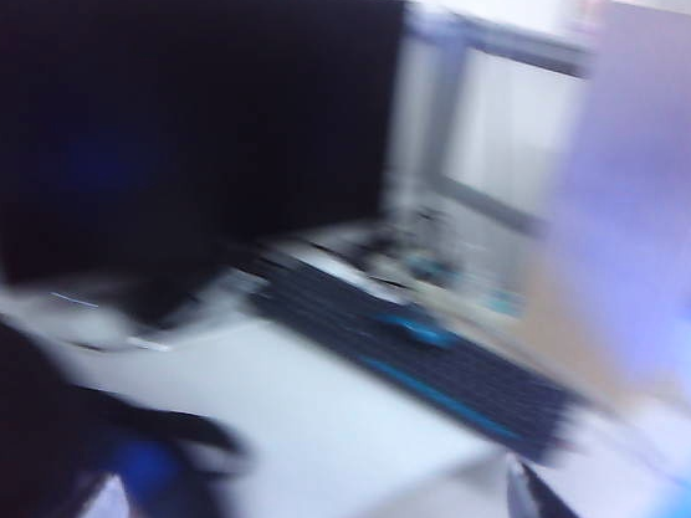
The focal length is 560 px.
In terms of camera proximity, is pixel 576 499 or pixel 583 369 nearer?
pixel 576 499

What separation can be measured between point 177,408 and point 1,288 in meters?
0.22

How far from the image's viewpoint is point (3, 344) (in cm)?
49.0

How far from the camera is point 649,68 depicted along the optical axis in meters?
0.64

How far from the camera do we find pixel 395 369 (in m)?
0.67

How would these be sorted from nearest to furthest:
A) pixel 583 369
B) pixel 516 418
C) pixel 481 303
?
pixel 516 418 → pixel 583 369 → pixel 481 303

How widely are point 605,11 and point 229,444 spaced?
647 mm

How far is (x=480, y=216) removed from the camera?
1.00m

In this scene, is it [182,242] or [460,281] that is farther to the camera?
[460,281]

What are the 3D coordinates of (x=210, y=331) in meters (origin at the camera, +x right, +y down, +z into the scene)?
(-0.171, 0.091, 0.724)

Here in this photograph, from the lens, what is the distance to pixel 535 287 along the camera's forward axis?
820mm

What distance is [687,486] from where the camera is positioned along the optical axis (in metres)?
0.67

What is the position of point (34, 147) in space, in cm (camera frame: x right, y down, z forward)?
(-29.7, -10.7, 55.4)

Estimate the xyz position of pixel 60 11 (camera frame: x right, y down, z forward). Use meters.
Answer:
(-0.252, -0.219, 0.509)

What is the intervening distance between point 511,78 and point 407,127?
200 mm

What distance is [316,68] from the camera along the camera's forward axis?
26.82 inches

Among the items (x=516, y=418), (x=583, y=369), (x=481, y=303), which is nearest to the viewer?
(x=516, y=418)

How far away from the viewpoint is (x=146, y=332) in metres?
0.70

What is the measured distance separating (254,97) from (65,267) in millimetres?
282

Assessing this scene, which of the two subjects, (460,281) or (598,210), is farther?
(460,281)

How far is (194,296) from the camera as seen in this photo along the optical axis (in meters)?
0.75

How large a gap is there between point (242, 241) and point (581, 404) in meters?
0.52

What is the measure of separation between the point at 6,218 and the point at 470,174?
724 mm
